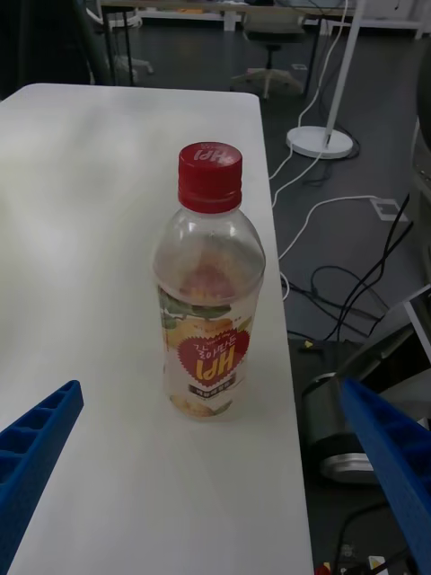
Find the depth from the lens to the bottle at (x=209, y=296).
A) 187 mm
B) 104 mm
A
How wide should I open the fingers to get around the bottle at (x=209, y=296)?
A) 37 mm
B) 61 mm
B
